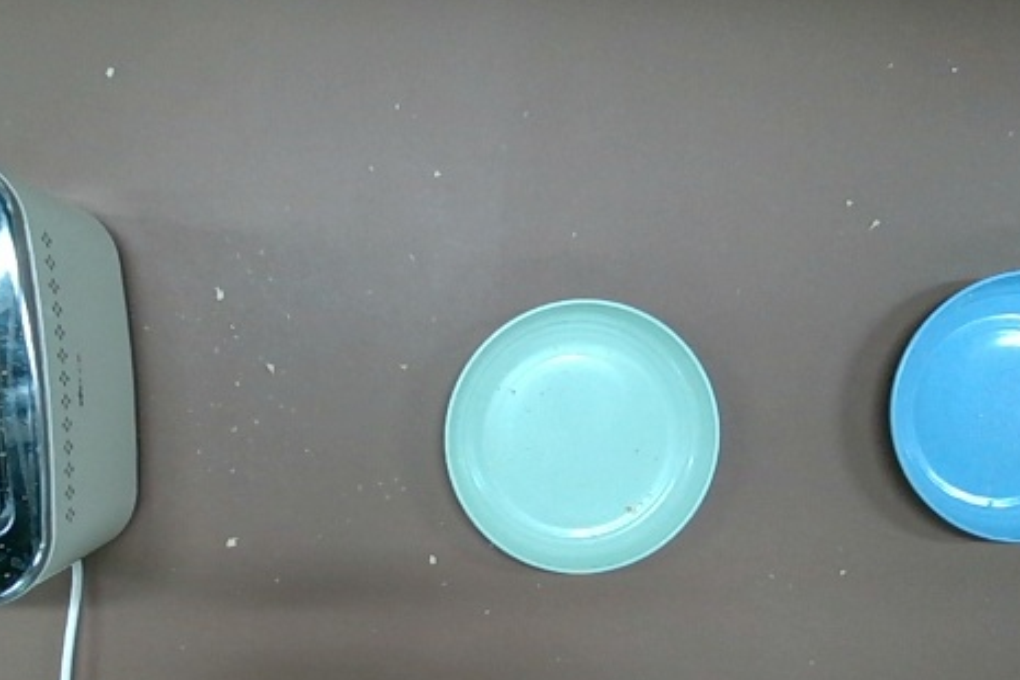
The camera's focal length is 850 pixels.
Question: Which side of the frame, right or left, is free of the toaster?
Answer: Right.

Question: Were the toaster exchanged with an item placed at the very middle of the picture, in which direction, left or right, would the item be carried?
Answer: Left.

